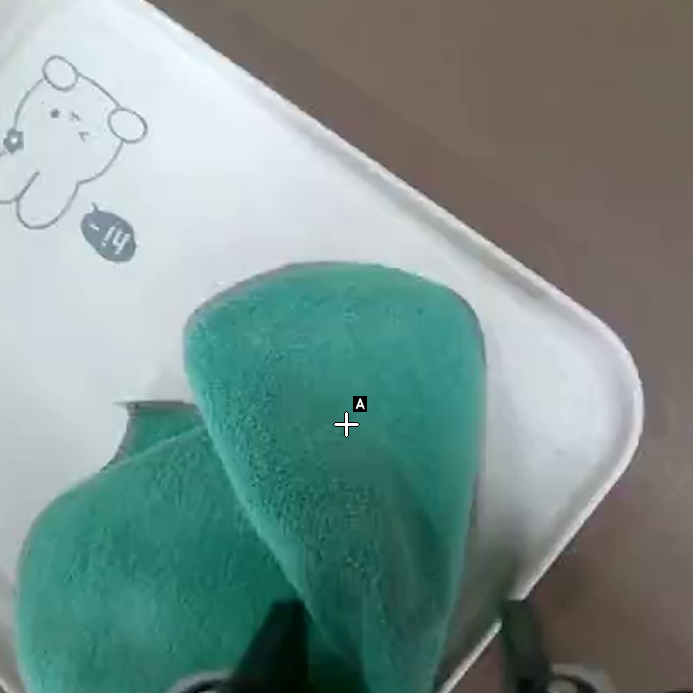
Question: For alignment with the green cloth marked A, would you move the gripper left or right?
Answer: Left.

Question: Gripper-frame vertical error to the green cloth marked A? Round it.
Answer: Up: 0.05 meters.

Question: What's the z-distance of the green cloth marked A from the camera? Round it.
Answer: 0.17 meters.

